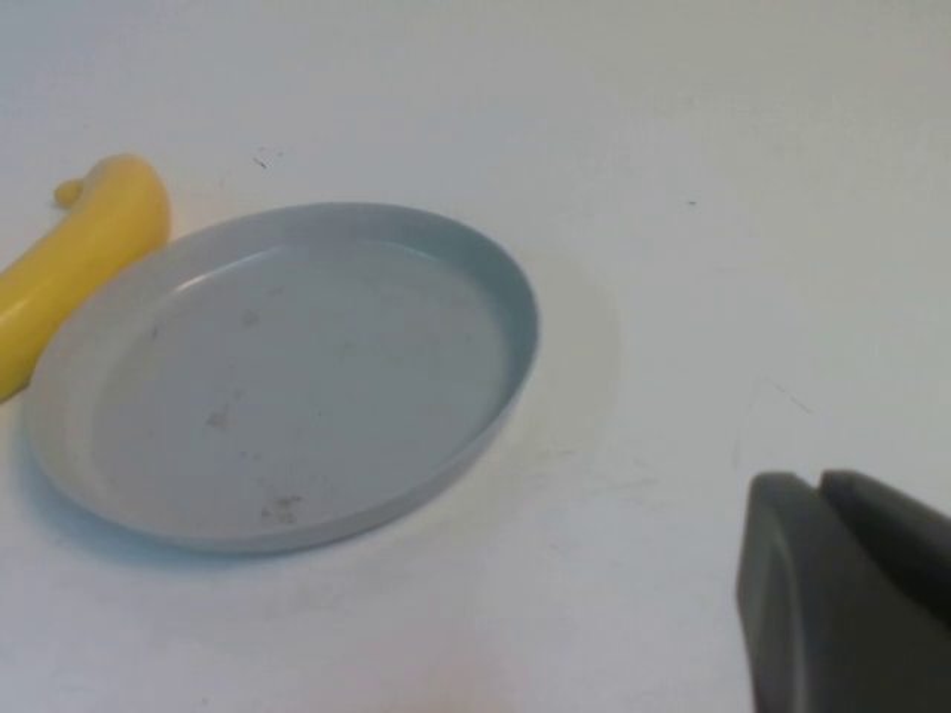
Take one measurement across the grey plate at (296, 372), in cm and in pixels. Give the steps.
Real size ≈ 18.6 cm
Edges: (35, 456), (535, 303)
Size in the image = √((535 - 35)² + (456 - 303)²) = 523 px
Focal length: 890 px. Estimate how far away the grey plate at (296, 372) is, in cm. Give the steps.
Depth = focal length × real size / size in the image = 890 × 18.6 / 523 = 31.7 cm
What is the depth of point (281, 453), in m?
0.312
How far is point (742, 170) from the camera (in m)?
0.428
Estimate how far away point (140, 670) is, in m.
0.253
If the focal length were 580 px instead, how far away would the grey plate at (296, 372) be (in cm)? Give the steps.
Depth = focal length × real size / size in the image = 580 × 18.6 / 523 = 20.6 cm
